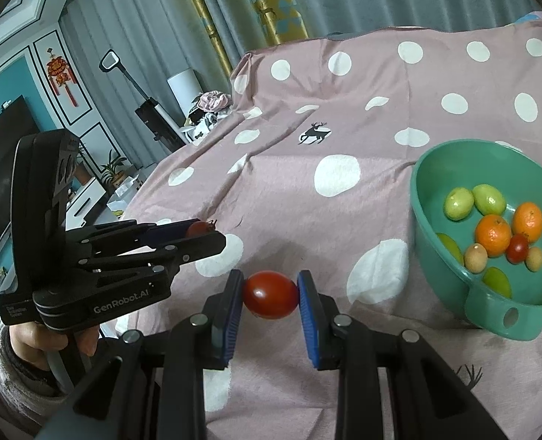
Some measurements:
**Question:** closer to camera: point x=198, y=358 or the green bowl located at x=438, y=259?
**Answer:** point x=198, y=358

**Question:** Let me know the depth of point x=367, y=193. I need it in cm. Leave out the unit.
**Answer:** 25.9

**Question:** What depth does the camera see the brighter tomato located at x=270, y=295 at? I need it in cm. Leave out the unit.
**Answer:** 10.4

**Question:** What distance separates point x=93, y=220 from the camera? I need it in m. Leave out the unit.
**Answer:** 1.677

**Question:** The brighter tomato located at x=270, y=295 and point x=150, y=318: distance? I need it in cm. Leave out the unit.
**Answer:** 21.9

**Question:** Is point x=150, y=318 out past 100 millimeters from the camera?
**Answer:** Yes

